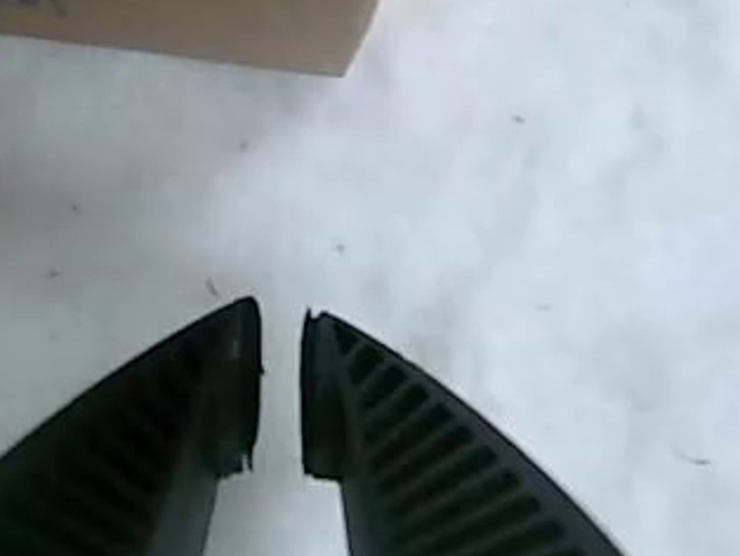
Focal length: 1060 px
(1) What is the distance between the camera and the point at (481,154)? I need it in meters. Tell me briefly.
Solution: I'd say 0.164 m.
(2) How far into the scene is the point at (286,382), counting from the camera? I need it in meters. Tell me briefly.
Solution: That's 0.162 m.
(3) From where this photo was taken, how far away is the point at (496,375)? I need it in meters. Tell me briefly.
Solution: About 0.162 m.
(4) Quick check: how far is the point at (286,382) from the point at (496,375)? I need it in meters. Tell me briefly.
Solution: My estimate is 0.032 m.
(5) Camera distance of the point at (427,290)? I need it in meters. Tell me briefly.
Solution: Close to 0.163 m.
